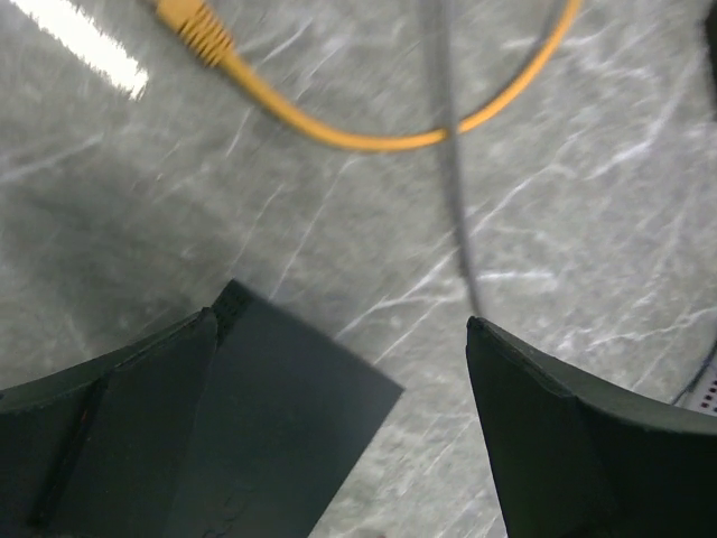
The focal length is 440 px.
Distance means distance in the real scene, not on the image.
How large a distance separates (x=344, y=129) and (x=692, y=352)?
538 mm

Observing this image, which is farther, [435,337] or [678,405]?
[678,405]

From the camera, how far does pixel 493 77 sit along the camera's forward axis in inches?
8.96

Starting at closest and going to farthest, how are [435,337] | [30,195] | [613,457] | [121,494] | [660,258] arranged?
[613,457]
[121,494]
[30,195]
[435,337]
[660,258]

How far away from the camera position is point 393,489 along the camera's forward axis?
10.87 inches

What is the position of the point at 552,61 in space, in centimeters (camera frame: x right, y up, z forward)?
(11.2, 12.1, 24.9)

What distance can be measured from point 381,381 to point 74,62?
172 mm

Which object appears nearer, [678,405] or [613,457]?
[613,457]

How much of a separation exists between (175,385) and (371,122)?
137 millimetres

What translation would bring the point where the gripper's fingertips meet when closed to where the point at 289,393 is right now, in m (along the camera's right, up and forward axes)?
(-0.022, -0.033, 0.033)

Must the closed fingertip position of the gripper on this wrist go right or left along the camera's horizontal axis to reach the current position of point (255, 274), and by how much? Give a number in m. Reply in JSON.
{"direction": "left", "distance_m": 0.037}

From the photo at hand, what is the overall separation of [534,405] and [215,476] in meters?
0.136

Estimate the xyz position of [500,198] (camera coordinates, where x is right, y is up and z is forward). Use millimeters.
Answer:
(84, 43, 256)

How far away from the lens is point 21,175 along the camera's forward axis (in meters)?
0.135

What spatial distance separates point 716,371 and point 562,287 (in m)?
0.371

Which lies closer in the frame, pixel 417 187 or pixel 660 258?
pixel 417 187

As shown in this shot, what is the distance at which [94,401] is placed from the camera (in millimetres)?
82

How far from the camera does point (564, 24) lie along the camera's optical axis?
0.229 meters

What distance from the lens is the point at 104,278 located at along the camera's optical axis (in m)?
0.155

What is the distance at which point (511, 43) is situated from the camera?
0.748 feet

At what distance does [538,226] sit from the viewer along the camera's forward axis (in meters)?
0.284

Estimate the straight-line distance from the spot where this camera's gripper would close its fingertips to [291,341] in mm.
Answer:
35

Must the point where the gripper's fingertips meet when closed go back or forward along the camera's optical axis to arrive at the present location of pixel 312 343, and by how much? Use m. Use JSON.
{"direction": "forward", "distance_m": 0.032}

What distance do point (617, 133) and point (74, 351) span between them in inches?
13.55

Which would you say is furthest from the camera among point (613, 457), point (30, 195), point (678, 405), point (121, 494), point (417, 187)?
point (678, 405)

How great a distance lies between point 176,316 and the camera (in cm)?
17.3

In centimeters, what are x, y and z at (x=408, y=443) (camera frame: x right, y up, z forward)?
(3.2, -10.6, 27.1)
